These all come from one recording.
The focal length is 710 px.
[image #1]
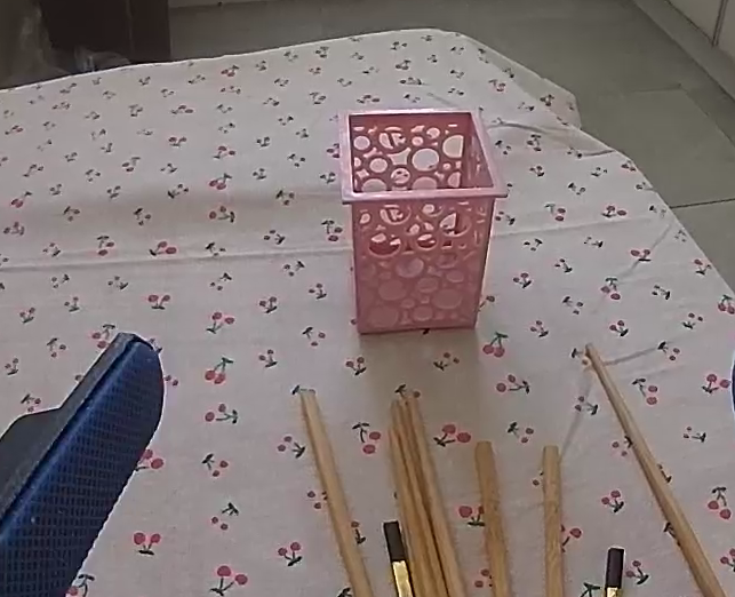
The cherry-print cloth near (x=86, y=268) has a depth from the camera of 42.7 centimetres.
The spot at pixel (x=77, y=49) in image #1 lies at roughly 97.7 centimetres from the camera.
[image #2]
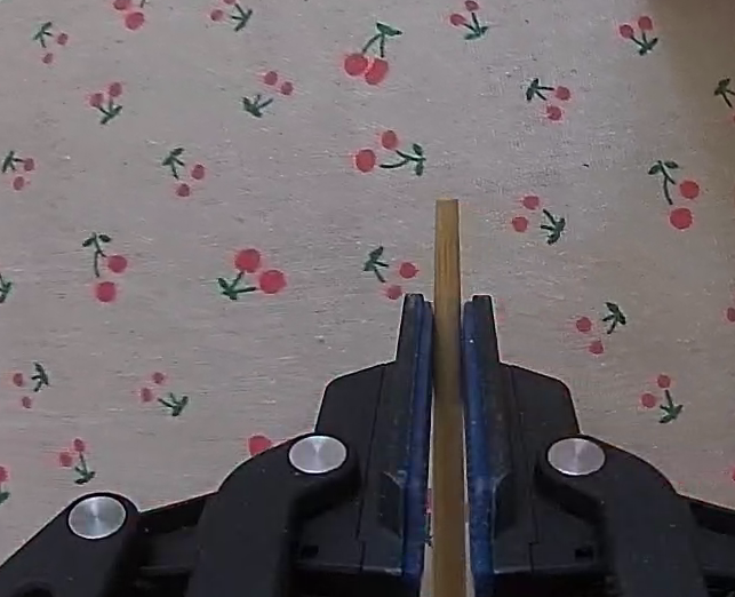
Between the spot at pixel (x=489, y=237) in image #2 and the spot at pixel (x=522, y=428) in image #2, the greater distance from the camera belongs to the spot at pixel (x=489, y=237) in image #2.
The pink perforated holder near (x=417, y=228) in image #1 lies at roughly 34.0 centimetres from the camera.
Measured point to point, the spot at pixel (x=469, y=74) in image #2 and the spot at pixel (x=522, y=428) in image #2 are 11.4 centimetres apart.
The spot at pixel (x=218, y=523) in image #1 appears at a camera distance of 31.6 centimetres.
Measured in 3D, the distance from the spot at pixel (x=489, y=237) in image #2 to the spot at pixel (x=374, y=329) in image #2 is 3.6 centimetres.
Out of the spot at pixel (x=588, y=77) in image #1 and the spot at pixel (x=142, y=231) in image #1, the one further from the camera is the spot at pixel (x=588, y=77) in image #1.
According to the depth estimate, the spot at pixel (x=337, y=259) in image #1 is 43.5 centimetres from the camera.
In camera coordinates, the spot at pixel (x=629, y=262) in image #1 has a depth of 43.0 centimetres.
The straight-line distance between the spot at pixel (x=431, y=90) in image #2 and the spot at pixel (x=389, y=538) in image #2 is 12.9 centimetres.
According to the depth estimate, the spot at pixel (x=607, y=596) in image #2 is 6.5 centimetres from the camera.
